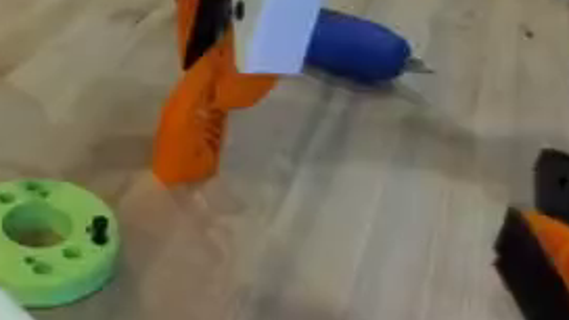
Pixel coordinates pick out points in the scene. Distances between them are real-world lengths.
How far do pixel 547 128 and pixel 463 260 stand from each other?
0.217 m

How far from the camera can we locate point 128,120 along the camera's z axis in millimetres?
533

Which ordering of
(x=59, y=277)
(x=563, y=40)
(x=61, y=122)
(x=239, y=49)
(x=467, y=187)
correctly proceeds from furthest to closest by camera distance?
(x=563, y=40) > (x=467, y=187) > (x=61, y=122) > (x=239, y=49) > (x=59, y=277)

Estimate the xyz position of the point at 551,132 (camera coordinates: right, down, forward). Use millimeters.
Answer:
(206, -20, 651)

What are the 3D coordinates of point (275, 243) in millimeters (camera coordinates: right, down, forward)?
(-6, 50, 455)

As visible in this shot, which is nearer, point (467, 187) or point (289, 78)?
point (467, 187)

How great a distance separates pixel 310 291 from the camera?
42.7cm

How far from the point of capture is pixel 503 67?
2.432 ft

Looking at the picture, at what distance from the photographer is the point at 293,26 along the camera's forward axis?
408mm

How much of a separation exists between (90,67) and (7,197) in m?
0.202

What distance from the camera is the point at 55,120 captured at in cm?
51.3

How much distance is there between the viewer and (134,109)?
54.8 centimetres

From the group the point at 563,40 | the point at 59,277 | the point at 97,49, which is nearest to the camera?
the point at 59,277

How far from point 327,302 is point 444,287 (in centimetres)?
7.6

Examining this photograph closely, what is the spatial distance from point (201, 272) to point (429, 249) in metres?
0.147

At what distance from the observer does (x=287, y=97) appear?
0.612 metres

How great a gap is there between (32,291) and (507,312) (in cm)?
26.3

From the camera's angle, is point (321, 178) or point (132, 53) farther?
point (132, 53)

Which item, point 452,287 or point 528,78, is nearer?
point 452,287

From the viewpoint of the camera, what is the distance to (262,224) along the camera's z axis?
468 mm

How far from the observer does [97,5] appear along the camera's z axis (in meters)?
0.684

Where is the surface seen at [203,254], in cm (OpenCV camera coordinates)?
(-4.6, 5.4, 43.3)

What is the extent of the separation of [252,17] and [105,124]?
0.548ft
